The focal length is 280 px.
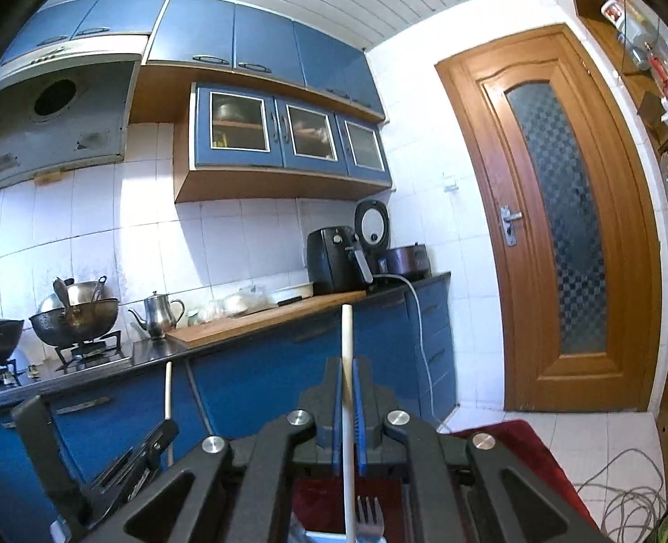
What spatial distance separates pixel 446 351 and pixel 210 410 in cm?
116.4

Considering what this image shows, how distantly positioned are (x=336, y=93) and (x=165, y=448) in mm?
1477

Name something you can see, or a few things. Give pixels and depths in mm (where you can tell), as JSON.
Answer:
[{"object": "black air fryer", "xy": [337, 259], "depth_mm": 1144}, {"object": "metal fork", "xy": [370, 519], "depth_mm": 126}, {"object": "wooden door", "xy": [557, 232], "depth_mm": 912}, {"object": "steel teapot", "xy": [159, 314], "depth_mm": 836}, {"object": "light chopstick", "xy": [346, 341]}, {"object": "dark wok", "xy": [74, 325]}]

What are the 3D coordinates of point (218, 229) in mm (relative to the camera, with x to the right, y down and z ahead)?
(-506, -190, 1140)

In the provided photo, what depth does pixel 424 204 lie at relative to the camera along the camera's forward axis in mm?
1410

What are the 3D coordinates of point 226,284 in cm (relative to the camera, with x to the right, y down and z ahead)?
(-46.4, 5.0, 113.4)

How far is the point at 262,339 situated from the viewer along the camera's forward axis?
2.206ft

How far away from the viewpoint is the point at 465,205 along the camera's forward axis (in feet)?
4.078

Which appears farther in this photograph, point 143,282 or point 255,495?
point 143,282

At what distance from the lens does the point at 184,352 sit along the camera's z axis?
51.2 centimetres

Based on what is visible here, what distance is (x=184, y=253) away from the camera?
3.369ft

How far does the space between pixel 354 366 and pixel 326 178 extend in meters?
1.195

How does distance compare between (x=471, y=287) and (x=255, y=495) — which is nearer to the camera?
(x=255, y=495)

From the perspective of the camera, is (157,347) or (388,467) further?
(157,347)

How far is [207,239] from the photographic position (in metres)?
1.101

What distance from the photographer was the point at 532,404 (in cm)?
101.2

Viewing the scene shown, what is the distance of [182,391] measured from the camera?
0.514m

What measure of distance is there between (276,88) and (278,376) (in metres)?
1.136
